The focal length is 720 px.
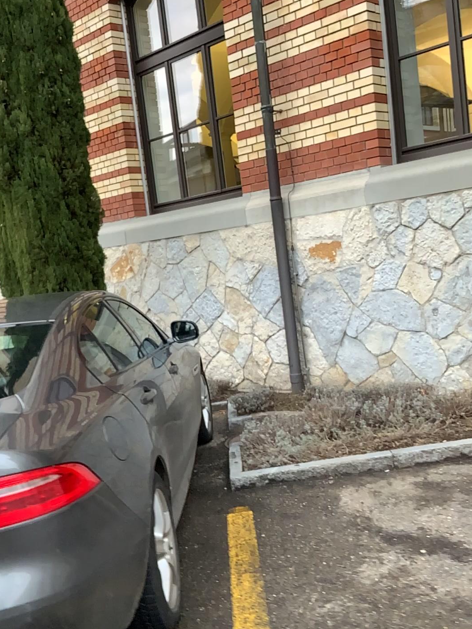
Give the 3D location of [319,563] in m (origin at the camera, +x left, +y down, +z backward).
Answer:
(-0.37, 1.12, -3.20)

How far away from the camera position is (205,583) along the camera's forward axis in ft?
10.3

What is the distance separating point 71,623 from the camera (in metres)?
2.15

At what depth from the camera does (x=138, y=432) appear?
2715 mm

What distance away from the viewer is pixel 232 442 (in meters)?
4.78

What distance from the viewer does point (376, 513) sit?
145 inches

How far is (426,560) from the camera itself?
10.1 feet

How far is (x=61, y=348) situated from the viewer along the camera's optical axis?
2811mm

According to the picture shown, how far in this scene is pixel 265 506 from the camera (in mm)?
4045

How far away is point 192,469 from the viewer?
188 inches

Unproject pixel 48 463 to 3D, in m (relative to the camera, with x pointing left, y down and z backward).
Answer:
(0.62, 0.49, -2.33)

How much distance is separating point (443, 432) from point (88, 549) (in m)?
3.08

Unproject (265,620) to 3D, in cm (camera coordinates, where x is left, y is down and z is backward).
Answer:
(-12, 119, -277)
